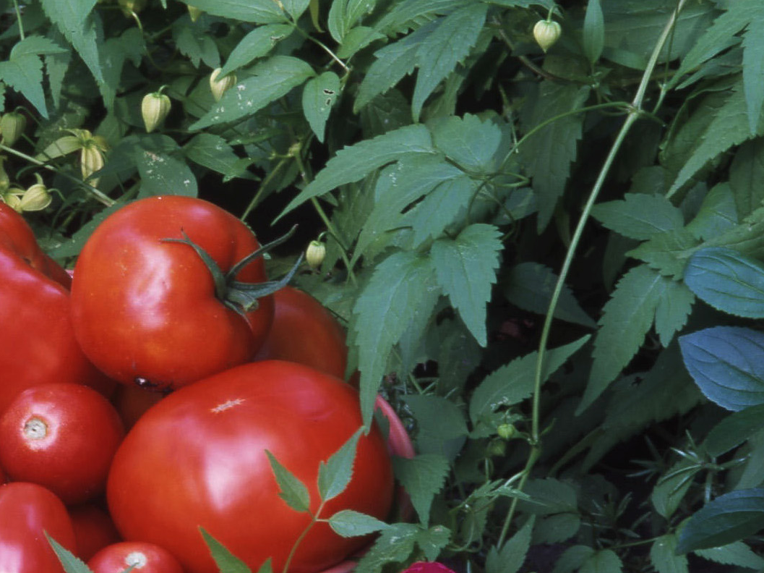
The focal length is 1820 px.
Input: How far away from the viewer does the large round tomato near (238, 476) sit? Round it.
Output: 72 centimetres
